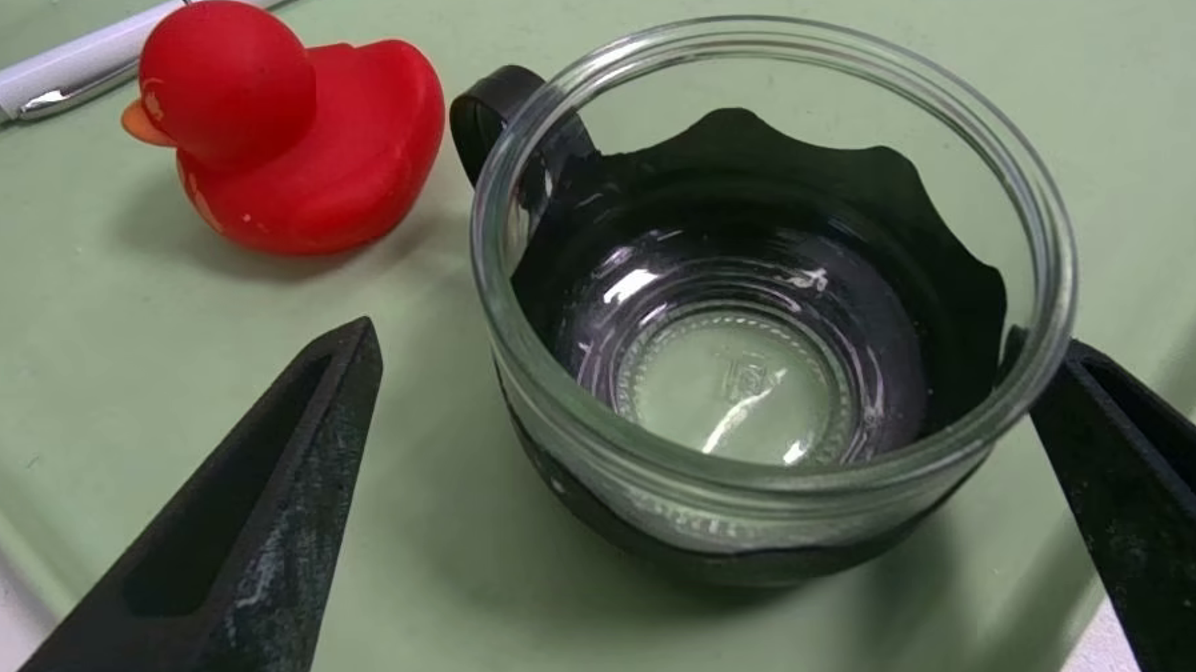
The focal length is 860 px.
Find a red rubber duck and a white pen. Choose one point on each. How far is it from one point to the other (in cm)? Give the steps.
Red rubber duck: pixel (300, 126), depth: about 14.8 cm
White pen: pixel (64, 76), depth: about 18.1 cm
Offset across the image: about 6.7 cm
Depth offset = 18.1 - 14.8 = 3.3 cm
Distance = sqrt(offset across the image^2 + depth offset^2) = sqrt(6.7^2 + 3.3^2) = 7.5 cm
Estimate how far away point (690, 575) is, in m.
0.12
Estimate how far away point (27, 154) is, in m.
0.18
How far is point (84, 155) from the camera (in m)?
0.18
